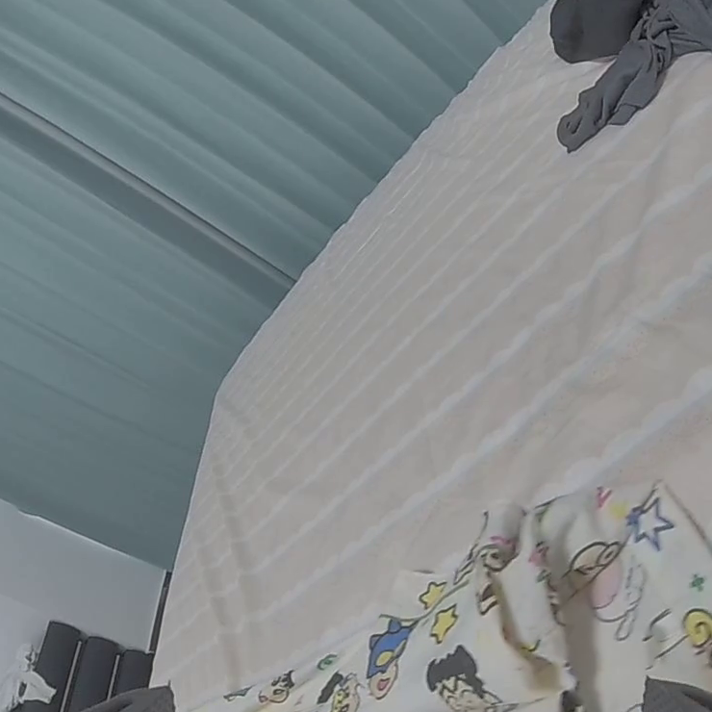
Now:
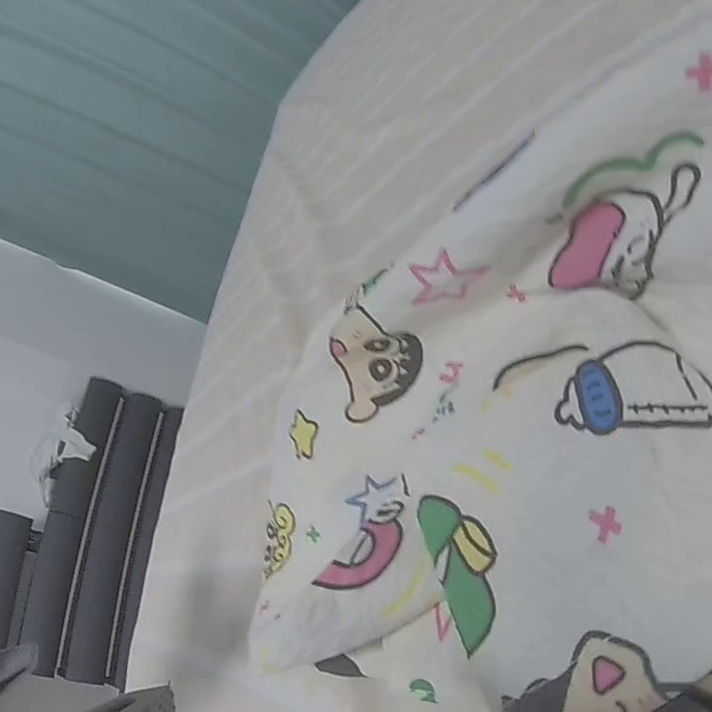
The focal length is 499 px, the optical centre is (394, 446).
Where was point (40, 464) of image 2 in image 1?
[2, 704]
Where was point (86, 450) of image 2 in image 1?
[46, 693]
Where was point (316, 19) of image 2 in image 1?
[243, 311]
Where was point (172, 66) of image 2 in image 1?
[125, 348]
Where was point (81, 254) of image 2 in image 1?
[41, 501]
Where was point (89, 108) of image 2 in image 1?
[52, 378]
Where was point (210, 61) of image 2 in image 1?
[156, 345]
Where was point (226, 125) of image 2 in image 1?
[172, 397]
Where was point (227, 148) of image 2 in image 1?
[173, 416]
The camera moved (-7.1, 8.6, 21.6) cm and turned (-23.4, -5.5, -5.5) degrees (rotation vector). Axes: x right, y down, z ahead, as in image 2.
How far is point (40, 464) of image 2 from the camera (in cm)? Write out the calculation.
Same point in image 1: (2, 704)
Lens distortion: too large to triangulate
Depth by eye ≈ 172.0 cm
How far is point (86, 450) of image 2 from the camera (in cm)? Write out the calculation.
Same point in image 1: (46, 693)
Lens distortion: too large to triangulate
Depth by eye ≈ 174.9 cm
